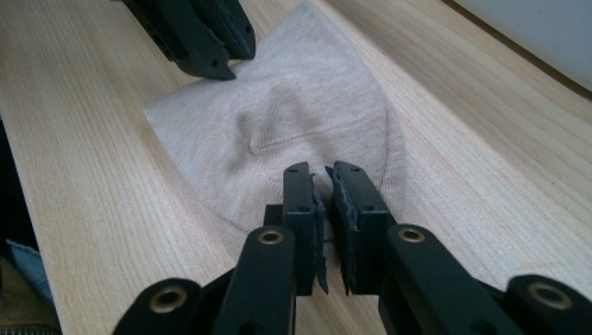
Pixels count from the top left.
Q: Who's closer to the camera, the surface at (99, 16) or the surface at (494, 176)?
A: surface at (494, 176)
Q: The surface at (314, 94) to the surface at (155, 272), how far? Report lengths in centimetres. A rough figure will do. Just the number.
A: 9
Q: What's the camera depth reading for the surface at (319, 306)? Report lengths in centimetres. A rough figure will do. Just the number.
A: 11
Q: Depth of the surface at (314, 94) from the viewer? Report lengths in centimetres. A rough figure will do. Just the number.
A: 11
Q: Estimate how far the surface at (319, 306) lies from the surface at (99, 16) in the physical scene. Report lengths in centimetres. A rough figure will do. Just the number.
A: 20
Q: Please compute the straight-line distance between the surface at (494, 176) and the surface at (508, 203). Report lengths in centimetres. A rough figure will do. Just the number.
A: 1
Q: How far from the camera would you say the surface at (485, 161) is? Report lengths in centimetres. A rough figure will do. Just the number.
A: 12
